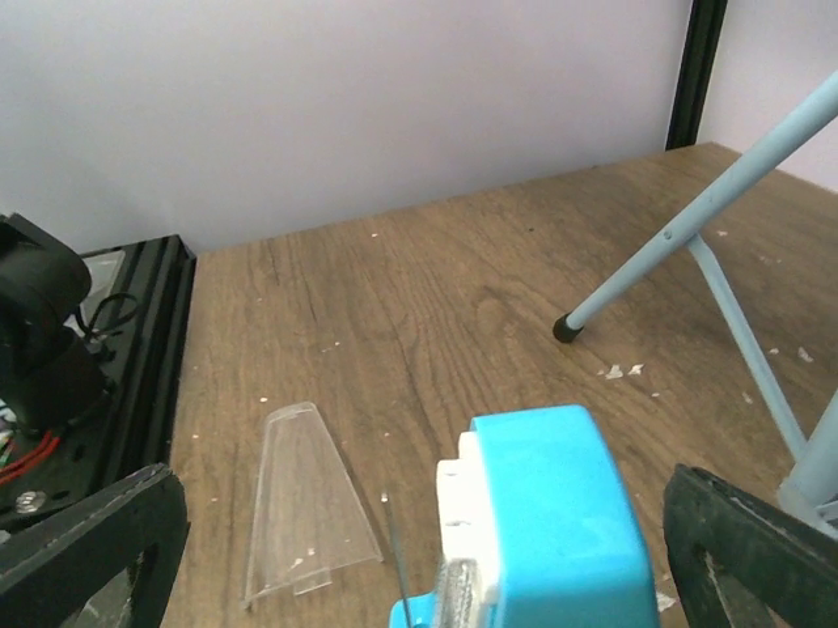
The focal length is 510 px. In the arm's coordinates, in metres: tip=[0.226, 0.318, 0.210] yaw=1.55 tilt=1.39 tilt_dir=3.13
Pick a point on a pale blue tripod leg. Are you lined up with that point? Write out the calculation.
Pale blue tripod leg: pixel (816, 111)
Spot straight below the gripper: (425, 503)
Gap right in the image ≈ 0.149 m
Gap up in the image ≈ 0.142 m
Image right, in the arm's axes = (cos(yaw), sin(yaw)) = (cos(1.55), sin(1.55)) = (0.021, 1.000)
Image up, in the arm's axes = (-sin(yaw), cos(yaw)) = (-1.000, 0.021)
Move = gap right * image right + gap up * image up = 0.149 * (0.021, 1.000) + 0.142 * (-1.000, 0.021) = (-0.139, 0.152) m
New position = tip + move = (0.226, 0.318) + (-0.139, 0.152) = (0.087, 0.470) m
Length of the move = sqrt((-0.139)^2 + 0.152^2) = 0.206 m
Lined up (within 0.02 m)? 0.206 >= 0.02, so no
